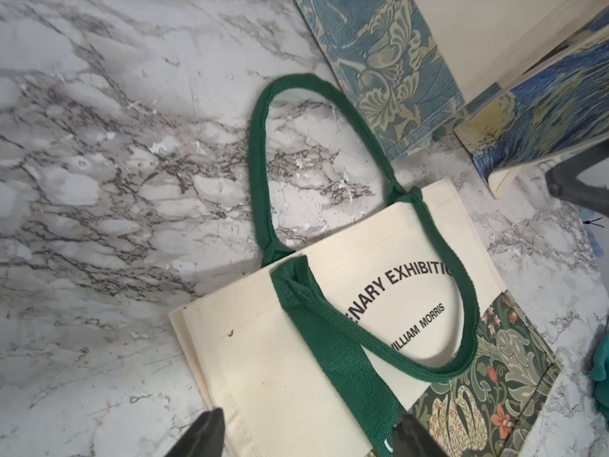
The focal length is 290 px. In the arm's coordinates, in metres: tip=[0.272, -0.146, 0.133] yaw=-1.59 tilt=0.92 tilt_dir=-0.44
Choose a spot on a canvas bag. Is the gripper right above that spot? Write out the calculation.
Canvas bag: pixel (296, 438)
Where the gripper would land: (223, 397)
Offset right in the picture ≈ 0.053 m
Offset up in the picture ≈ -0.026 m
Picture right, in the arm's axes = (cos(yaw), sin(yaw)) = (cos(-1.59), sin(-1.59)) = (-0.019, -1.000)
Picture up, in the arm's axes = (-sin(yaw), cos(yaw)) = (1.000, -0.019)
Move = offset right × picture right + offset up × picture up = 0.053 × (-0.019, -1.000) + (-0.026) × (1.000, -0.019) = (-0.027, -0.053) m
Target = tip + move = (0.272, -0.146) + (-0.027, -0.053) = (0.245, -0.199) m
Distance to move = √((-0.027)² + (-0.053)²) = 0.059 m
Lined up (within 0.02 m)? 0.059 ≥ 0.02, so no
